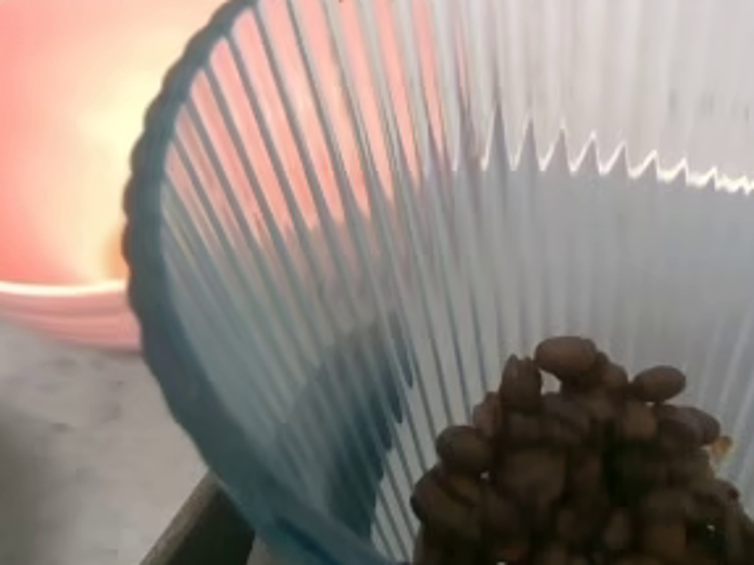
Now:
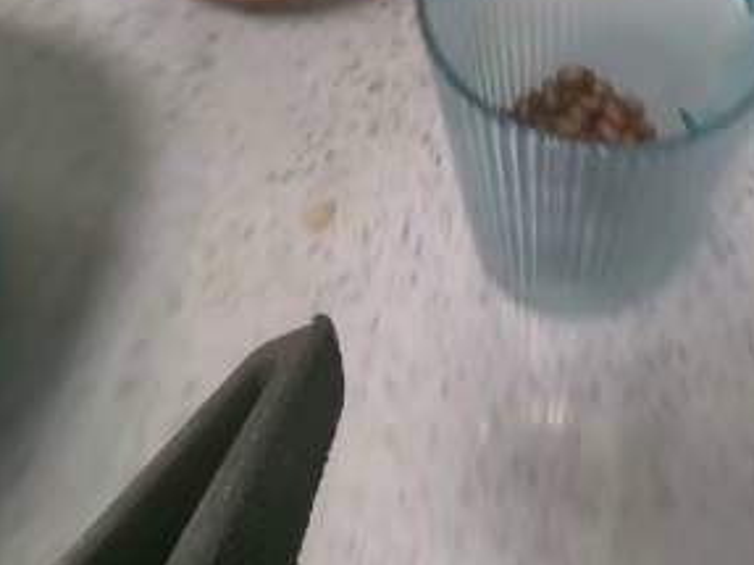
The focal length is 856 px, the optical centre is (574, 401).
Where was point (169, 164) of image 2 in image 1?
[78, 532]
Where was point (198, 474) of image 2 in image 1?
on the gripper
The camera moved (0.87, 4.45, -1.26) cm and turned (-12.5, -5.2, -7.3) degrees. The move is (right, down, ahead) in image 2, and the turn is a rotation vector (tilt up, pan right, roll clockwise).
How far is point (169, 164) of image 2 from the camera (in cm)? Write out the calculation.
Same point in image 1: (78, 532)
Lens distortion: small
Corrected for the turn = (78, 532) rotated by (12.5, 5.2, 7.3) degrees = (177, 287)
Shift in y = 287 − 164 = 123 px
Pixels from centre = 287 − 401 = -114 px
Depth = (focal length × move down − pixels from centre × move ahead) ÷ shift = (856 × 4.45 − (-114) × (-1.26)) ÷ 123 = (3809.2 − 143.64) ÷ 123 = 3665.56 ÷ 123 = 29.8 cm
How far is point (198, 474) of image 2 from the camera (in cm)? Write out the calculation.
Same point in image 1: it moves with the camera, so can't triangulate
Depth ≈ 9.2 cm
